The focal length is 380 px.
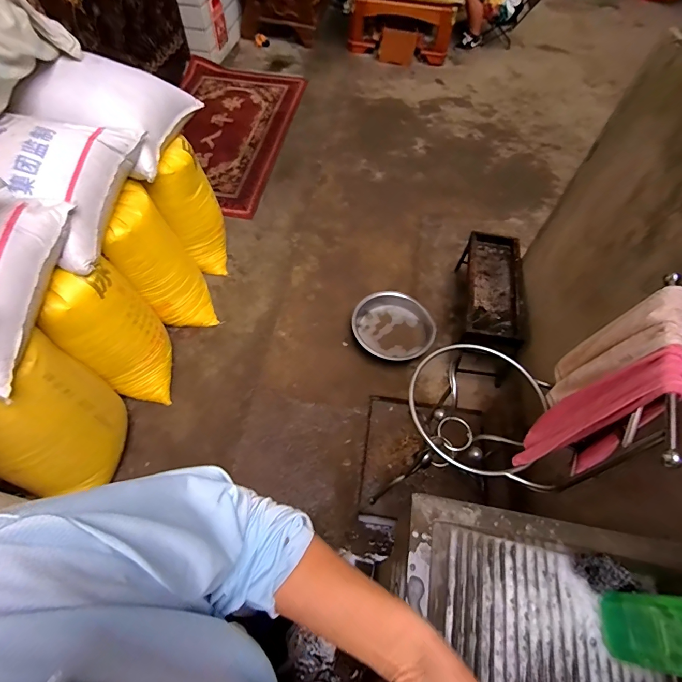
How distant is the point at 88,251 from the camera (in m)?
1.17

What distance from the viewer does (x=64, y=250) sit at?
1116 millimetres

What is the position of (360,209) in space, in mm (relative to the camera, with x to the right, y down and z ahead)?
(128, -870, 2531)

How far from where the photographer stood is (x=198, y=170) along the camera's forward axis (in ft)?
5.42

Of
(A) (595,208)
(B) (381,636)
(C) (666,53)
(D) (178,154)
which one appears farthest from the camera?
(D) (178,154)

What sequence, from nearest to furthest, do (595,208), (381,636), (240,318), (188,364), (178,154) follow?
(381,636), (595,208), (178,154), (188,364), (240,318)

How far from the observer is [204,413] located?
5.480 feet

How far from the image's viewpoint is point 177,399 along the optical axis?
167.1 cm

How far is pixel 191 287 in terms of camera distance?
1758 millimetres

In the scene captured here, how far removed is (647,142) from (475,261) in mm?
770

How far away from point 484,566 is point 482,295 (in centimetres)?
131.1

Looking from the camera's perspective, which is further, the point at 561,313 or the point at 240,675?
the point at 561,313

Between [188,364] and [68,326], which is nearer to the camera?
[68,326]

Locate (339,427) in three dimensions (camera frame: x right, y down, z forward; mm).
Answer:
(-8, 365, 1614)

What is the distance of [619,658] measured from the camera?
0.60m

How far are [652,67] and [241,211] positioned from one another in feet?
6.38

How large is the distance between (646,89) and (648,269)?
0.56m

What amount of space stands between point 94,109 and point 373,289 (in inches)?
55.05

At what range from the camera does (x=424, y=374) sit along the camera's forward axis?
1.82 m

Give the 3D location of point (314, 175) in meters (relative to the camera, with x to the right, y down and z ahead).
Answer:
(-0.183, -1.138, 2.627)

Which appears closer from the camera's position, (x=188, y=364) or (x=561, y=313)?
(x=561, y=313)

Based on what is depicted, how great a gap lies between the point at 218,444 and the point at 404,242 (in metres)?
1.51

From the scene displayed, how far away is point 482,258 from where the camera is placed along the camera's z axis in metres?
1.88
